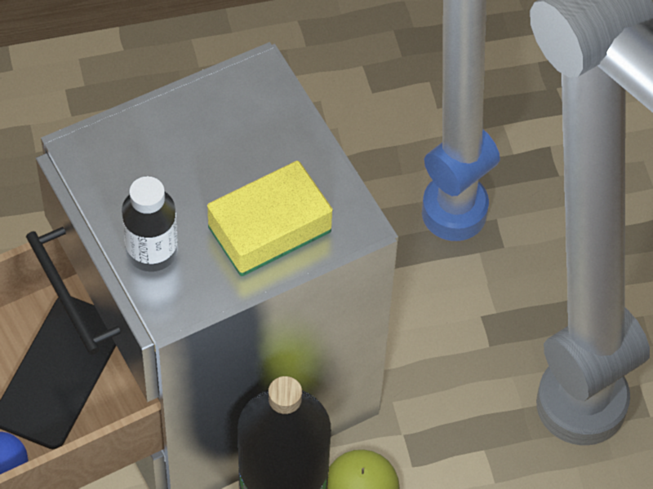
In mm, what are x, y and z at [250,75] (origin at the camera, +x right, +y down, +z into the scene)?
(-73, -163, 2118)

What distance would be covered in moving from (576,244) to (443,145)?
0.974ft

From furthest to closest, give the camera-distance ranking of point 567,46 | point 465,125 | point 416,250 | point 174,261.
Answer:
point 416,250 → point 465,125 → point 174,261 → point 567,46

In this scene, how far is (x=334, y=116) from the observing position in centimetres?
253.0

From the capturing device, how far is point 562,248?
2448 millimetres

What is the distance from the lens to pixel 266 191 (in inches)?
78.85

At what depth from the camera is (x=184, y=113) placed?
2.093 meters

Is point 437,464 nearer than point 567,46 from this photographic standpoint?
No

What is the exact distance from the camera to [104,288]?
6.645 feet

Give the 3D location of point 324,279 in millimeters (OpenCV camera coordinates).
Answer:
(-2, 32, 2016)

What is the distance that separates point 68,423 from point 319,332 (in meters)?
0.274

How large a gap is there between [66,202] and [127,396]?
245 millimetres

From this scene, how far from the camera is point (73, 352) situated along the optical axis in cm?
221.3

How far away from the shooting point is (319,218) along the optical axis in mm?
1995

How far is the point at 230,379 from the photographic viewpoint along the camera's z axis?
208.8cm

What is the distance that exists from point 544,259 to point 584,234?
37.7cm

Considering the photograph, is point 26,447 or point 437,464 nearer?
point 26,447
